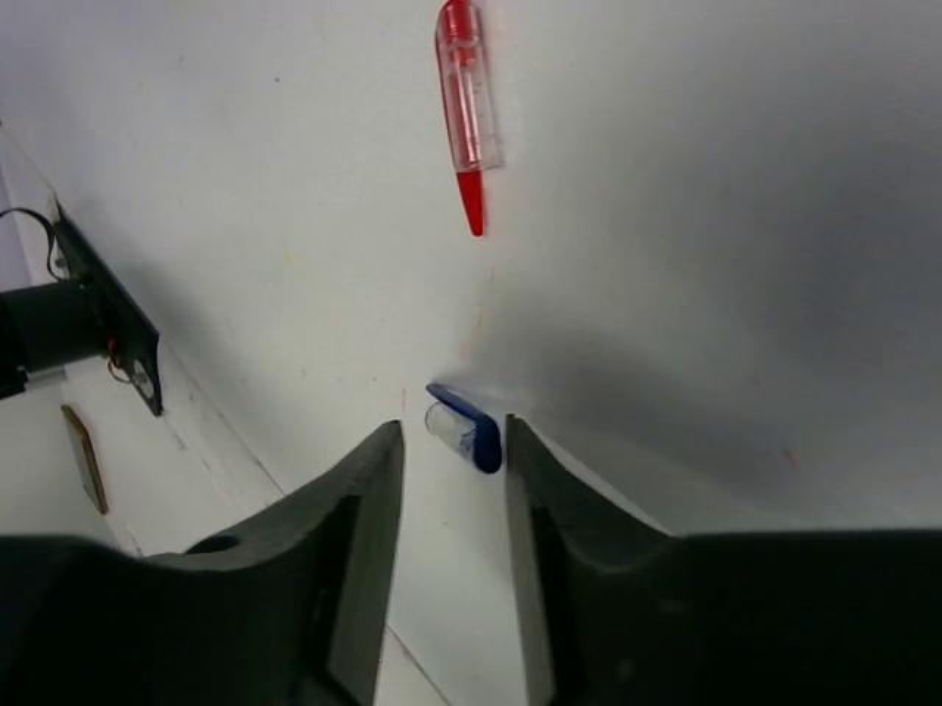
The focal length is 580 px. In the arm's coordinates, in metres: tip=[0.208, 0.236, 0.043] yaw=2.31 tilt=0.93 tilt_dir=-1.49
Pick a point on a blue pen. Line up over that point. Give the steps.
Blue pen: at (452, 419)
Going straight down, the gripper lands at: (507, 408)
Offset right in the image ≈ -0.021 m
Offset up in the image ≈ -0.009 m
Image right, in the arm's axes = (cos(yaw), sin(yaw)) = (cos(2.31), sin(2.31)) = (-0.674, 0.739)
Image up, in the arm's axes = (-sin(yaw), cos(yaw)) = (-0.739, -0.674)
Move = offset right × image right + offset up × image up = -0.021 × (-0.674, 0.739) + (-0.009) × (-0.739, -0.674) = (0.021, -0.009) m
Goal = tip + move = (0.208, 0.236) + (0.021, -0.009) = (0.229, 0.227) m
Length of the move = √(0.021² + (-0.009)²) = 0.023 m
Lined up to begin with (within 0.02 m)? 0.023 ≥ 0.02, so no
